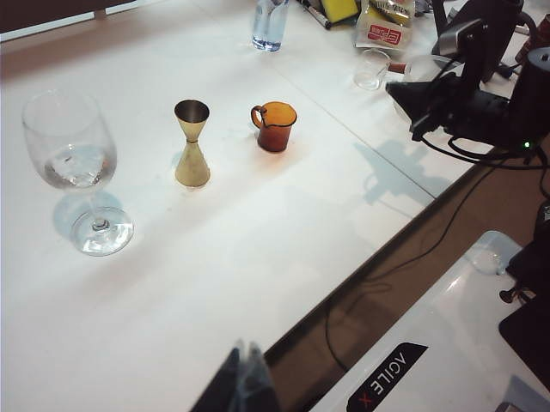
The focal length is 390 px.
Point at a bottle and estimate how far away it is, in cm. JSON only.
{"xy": [270, 19], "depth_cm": 76.2}
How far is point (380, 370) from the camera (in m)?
0.471
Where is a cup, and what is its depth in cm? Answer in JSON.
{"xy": [278, 115], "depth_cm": 63.5}
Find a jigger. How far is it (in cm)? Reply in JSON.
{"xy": [192, 112], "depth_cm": 50.5}
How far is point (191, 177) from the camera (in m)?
0.572
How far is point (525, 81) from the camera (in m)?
0.406
